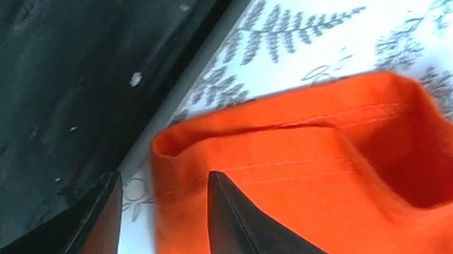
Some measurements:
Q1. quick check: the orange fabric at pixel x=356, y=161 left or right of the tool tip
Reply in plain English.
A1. It's right for the orange fabric.

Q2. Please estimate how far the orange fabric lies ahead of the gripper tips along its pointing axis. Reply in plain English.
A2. That'd be 13 millimetres.

